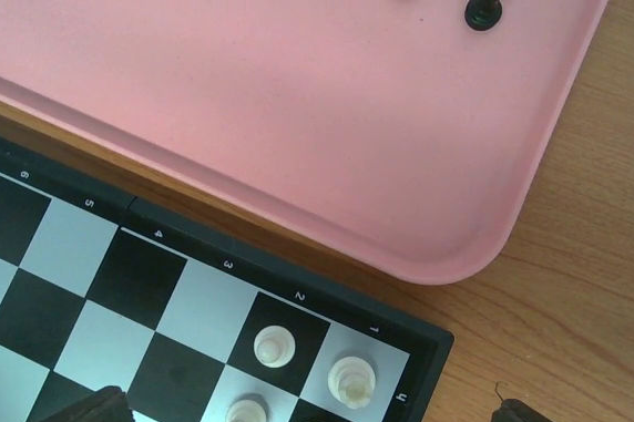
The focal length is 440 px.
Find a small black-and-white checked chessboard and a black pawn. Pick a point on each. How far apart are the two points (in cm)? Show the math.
Small black-and-white checked chessboard: pixel (90, 288), depth ≈ 17.6 cm
Black pawn: pixel (483, 16), depth ≈ 18.8 cm
Gap across the image ≈ 20.3 cm
Depth gap = 18.8 - 17.6 = 1.2 cm
Total distance = √(gap across the image² + depth gap²) = √(20.3² + 1.2²) = 20.3 cm
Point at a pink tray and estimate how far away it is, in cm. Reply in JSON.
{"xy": [378, 126], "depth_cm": 19.2}
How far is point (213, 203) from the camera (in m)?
0.193
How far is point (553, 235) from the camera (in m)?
0.186
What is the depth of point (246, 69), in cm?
19.7
